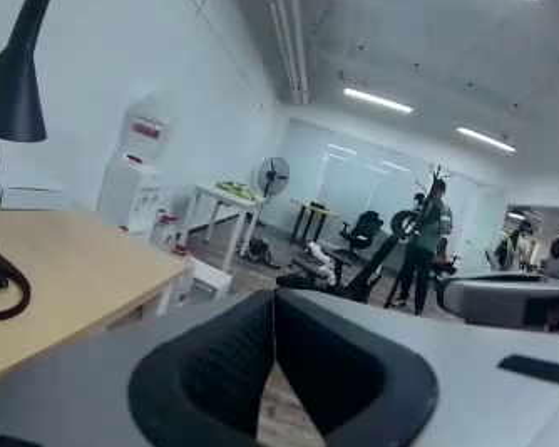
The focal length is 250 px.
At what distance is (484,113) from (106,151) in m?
6.22

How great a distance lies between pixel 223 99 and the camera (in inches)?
102.40

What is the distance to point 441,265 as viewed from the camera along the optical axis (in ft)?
14.58

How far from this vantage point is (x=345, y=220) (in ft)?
16.25

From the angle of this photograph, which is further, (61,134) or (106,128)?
(106,128)

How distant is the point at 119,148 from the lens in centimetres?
142.8

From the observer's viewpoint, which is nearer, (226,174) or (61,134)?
(61,134)

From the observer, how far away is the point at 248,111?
11.510 ft

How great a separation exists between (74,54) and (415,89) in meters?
5.37

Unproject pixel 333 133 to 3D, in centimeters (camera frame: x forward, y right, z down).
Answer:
(475.2, 110.8, -176.8)

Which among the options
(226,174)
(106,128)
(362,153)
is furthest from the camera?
(362,153)

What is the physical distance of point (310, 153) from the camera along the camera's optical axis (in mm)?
4875

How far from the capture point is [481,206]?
15.165 feet

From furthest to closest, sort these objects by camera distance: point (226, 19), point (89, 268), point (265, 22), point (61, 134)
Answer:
1. point (265, 22)
2. point (226, 19)
3. point (61, 134)
4. point (89, 268)

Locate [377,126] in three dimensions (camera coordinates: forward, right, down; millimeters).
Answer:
(4667, 2012, -1888)

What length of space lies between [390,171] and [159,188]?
438.0cm

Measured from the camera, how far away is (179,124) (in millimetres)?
2014

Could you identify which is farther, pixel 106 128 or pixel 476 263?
pixel 476 263

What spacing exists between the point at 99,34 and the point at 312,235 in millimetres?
4586

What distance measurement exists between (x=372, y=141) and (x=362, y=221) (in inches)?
63.68

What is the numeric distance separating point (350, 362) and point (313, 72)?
216.36 inches

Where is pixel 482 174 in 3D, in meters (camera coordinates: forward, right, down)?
(4.468, 4.259, -0.797)

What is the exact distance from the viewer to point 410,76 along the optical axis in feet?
12.73
